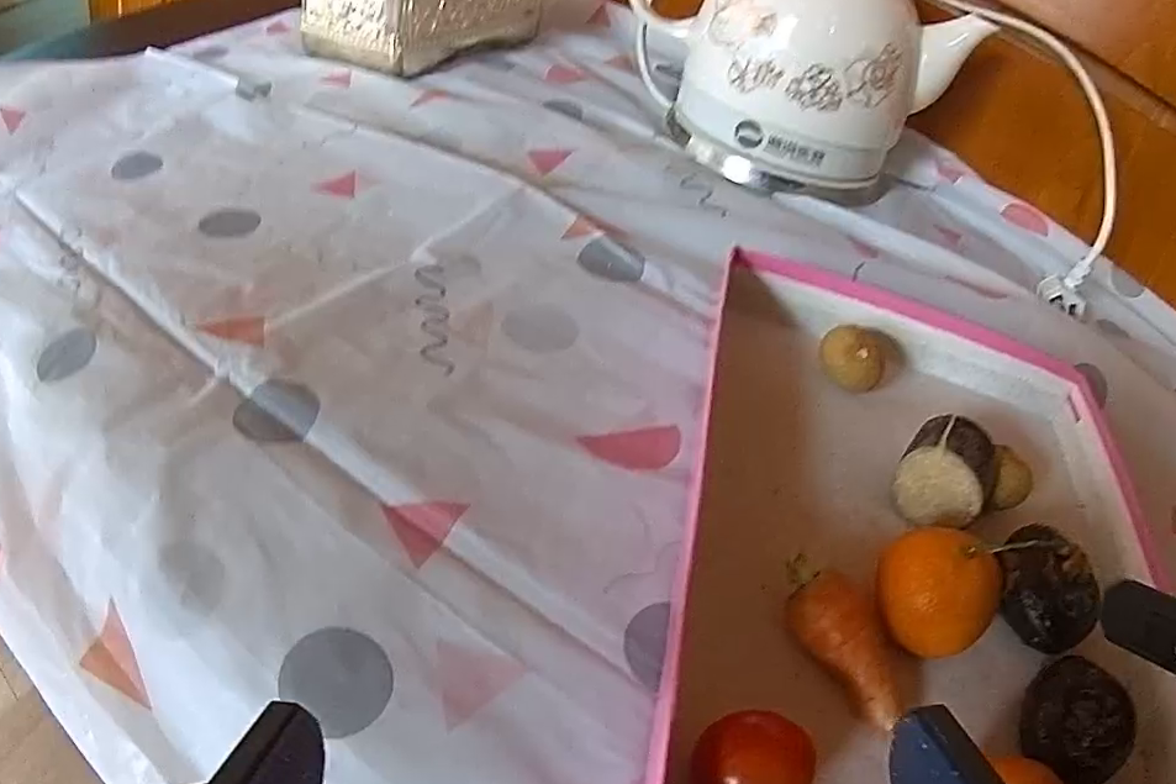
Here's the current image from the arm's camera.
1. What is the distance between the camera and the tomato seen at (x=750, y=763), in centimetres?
~16.5 cm.
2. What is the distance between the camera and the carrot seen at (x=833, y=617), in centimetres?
~20.5 cm.
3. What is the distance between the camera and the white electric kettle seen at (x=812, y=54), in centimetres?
~37.0 cm.
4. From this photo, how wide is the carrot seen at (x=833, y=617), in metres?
~0.021 m.
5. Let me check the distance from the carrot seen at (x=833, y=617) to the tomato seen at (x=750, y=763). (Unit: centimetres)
~5.7 cm.
